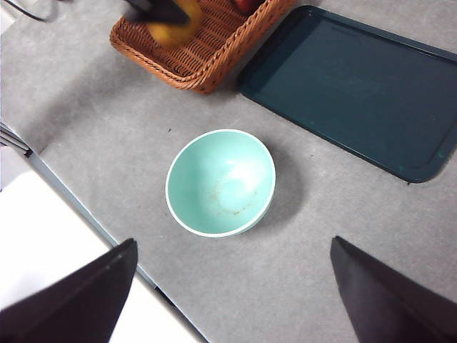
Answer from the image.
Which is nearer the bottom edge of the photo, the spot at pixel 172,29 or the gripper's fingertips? the gripper's fingertips
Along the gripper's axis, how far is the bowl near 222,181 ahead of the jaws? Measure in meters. 0.257 meters
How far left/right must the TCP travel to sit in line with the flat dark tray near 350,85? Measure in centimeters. right 14.3 centimeters
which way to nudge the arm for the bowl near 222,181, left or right left
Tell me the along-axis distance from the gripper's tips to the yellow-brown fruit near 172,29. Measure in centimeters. 37.3 centimeters
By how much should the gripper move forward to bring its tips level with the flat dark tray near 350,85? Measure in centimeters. 30.2 centimeters
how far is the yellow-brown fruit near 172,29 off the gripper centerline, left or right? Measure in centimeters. left 8.3 centimeters
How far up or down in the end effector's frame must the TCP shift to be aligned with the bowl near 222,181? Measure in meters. down 0.083 meters
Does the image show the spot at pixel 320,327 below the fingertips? yes
